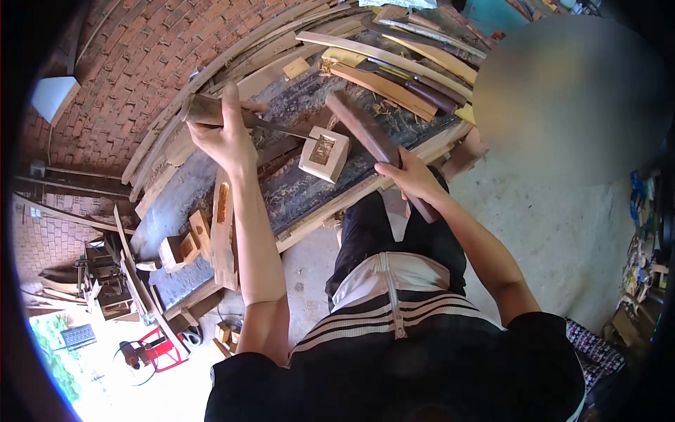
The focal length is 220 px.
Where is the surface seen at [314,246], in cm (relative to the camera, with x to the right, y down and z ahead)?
(-16.2, 18.4, 118.1)

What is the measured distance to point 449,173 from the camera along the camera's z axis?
1031 mm

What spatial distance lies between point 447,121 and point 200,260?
0.804 metres

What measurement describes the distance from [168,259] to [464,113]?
3.134 ft

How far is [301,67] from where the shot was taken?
19.81 inches

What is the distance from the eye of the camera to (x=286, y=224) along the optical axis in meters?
0.521

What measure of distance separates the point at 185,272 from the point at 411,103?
85.5 centimetres

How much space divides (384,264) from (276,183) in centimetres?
32.0

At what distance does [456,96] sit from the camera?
16.02 inches

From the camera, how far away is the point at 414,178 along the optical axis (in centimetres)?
35.3

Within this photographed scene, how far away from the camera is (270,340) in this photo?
0.776 feet

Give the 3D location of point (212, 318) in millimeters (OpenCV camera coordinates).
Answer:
(-1007, 809, 1291)

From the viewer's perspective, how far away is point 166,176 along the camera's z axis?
875mm

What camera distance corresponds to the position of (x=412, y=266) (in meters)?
0.395

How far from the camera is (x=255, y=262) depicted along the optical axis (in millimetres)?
280

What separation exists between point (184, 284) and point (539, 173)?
1948 millimetres

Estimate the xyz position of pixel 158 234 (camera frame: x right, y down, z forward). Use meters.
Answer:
(-0.709, 0.083, 0.598)
